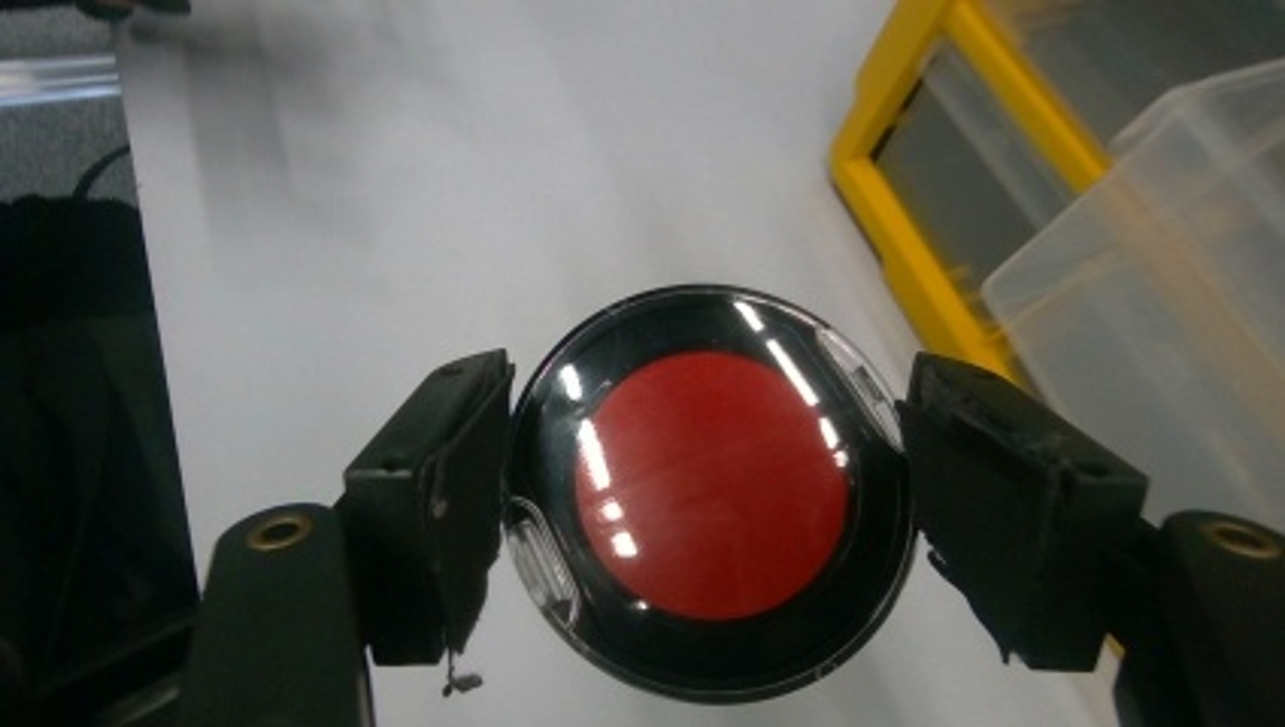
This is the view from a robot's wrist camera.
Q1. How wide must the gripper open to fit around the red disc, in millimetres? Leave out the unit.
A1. 34

